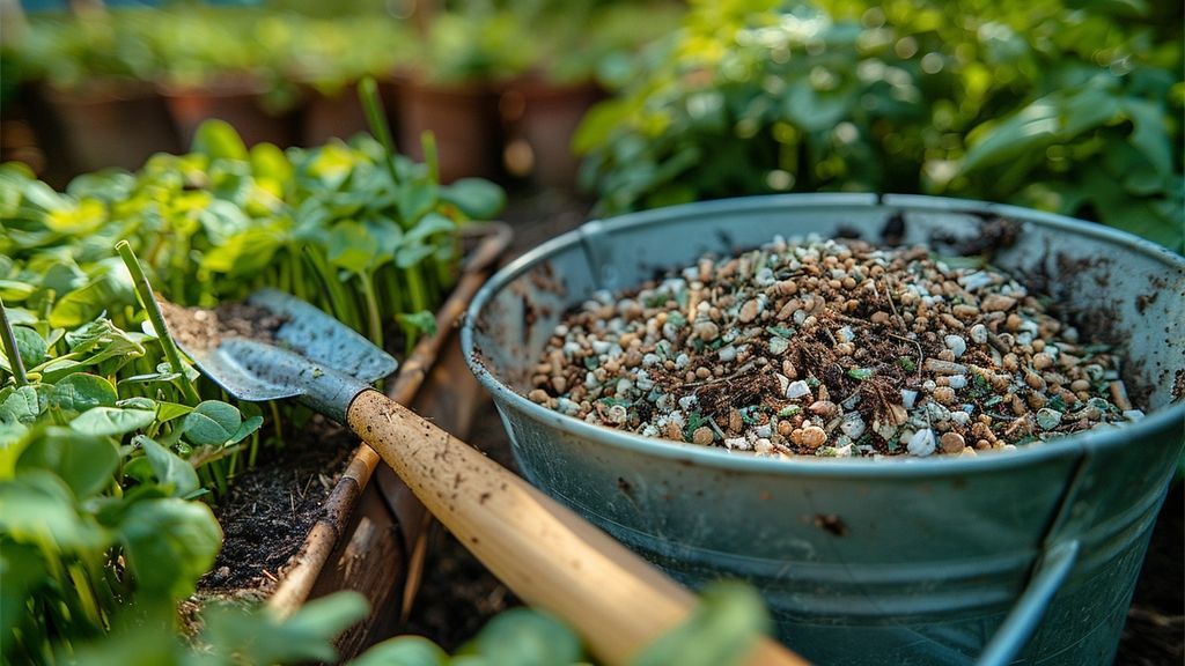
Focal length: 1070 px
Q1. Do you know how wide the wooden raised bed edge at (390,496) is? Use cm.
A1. 4.4

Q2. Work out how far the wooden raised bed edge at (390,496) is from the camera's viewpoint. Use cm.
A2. 52.9

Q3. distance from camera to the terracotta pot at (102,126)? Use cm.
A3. 134.6

